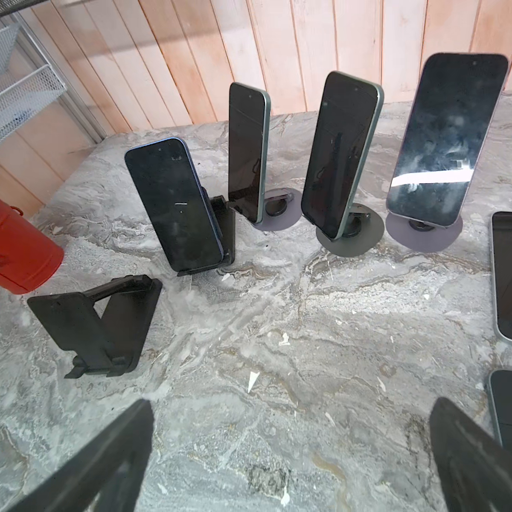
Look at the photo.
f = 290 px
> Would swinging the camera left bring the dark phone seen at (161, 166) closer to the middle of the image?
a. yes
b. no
a. yes
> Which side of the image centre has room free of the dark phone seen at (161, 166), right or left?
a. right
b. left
a. right
